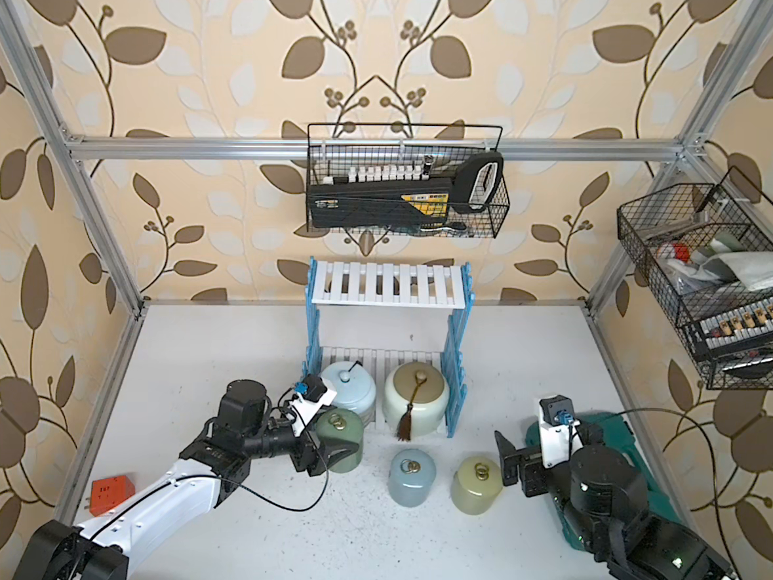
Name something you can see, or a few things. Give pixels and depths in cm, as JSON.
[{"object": "blue tea canister", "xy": [412, 472], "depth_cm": 84.5}, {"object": "yellow-green tea canister", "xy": [477, 481], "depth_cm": 83.8}, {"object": "cream jar with tassel", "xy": [416, 395], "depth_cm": 90.7}, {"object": "black yellow tool box", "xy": [364, 202], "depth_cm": 84.3}]
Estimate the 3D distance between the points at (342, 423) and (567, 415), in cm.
34.2
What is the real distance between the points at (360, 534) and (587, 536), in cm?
42.3
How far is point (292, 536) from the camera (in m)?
0.869
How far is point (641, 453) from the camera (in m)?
0.949
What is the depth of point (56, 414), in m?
0.953
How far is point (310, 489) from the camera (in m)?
0.921
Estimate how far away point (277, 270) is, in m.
1.188
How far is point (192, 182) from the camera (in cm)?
100.2
